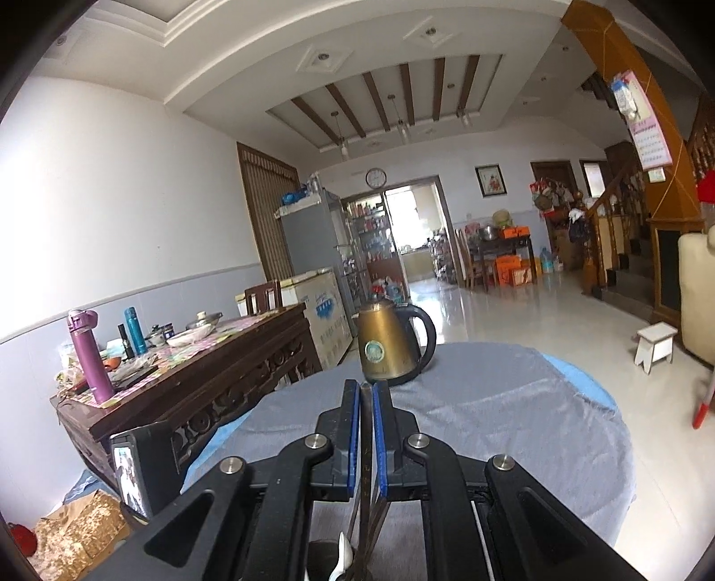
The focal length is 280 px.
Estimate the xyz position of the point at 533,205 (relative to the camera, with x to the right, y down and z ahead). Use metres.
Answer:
(3.073, -1.959, 3.944)

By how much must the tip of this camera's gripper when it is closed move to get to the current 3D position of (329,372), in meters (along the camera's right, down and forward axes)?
(-0.105, 0.148, 0.739)

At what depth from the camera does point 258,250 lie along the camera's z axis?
2652mm

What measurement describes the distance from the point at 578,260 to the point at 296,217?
175.00 inches

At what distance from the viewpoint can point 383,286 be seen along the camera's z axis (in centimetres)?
454.4

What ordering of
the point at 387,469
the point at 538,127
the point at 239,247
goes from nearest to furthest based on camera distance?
the point at 387,469 < the point at 239,247 < the point at 538,127

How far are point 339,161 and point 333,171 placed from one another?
0.260 metres

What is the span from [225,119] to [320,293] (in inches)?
82.63

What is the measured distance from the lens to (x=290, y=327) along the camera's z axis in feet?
3.476

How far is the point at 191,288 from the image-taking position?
1707mm

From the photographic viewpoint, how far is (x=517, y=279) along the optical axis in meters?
3.701

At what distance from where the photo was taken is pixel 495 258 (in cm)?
397.5

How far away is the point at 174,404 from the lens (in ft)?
1.608

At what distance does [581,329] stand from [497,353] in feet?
6.087

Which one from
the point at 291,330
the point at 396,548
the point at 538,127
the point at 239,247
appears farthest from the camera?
the point at 538,127

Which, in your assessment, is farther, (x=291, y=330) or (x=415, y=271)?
(x=415, y=271)

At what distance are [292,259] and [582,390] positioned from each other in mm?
3217

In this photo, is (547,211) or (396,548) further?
(547,211)

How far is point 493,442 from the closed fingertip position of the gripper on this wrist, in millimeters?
369

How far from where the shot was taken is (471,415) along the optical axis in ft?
1.528

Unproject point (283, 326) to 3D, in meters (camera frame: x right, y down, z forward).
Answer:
(-0.294, 0.043, 1.012)

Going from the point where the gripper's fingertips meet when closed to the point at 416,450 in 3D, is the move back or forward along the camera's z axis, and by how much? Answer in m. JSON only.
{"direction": "back", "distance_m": 0.054}

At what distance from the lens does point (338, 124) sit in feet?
10.020

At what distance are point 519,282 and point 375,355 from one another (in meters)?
3.920

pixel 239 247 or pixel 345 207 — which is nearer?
pixel 239 247

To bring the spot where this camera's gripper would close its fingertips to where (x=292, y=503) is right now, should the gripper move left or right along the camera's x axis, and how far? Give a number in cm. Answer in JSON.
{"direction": "left", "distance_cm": 1.8}

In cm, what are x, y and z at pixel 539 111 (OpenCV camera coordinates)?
(320.2, -366.8, 311.5)
